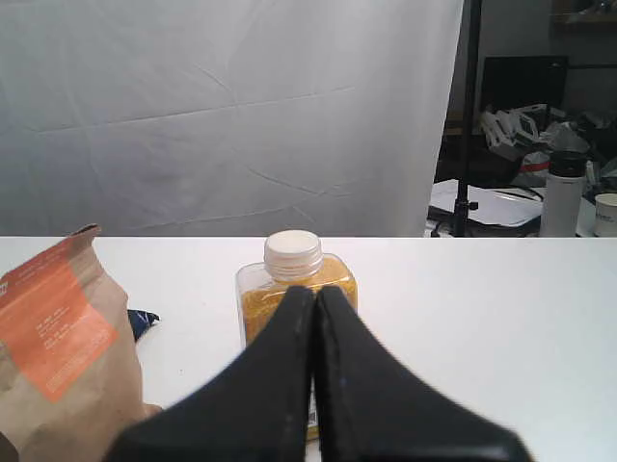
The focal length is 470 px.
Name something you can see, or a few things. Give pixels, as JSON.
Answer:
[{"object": "yellow bottle", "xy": [294, 279]}]

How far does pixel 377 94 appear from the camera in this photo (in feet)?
3.253

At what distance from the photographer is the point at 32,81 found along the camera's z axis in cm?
101.4

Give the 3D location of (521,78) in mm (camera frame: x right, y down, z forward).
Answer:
(1606, -1004, 3606)

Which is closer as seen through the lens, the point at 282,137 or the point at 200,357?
the point at 200,357

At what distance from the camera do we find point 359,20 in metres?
0.933

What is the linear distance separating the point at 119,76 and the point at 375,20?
53.8cm

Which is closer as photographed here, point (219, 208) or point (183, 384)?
point (183, 384)

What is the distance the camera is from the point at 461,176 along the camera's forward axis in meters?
1.062

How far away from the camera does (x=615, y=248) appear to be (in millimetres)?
645

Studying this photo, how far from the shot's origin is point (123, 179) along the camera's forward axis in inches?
42.54

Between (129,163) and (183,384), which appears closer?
(183,384)

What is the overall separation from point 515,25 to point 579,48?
1.728 ft

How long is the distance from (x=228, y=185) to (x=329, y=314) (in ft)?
3.268

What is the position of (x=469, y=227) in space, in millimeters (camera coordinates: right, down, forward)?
(363, 36, 1065)

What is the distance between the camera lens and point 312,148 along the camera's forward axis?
103.7cm

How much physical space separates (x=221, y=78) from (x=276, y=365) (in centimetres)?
97.5

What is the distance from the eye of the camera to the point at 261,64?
97.3 centimetres
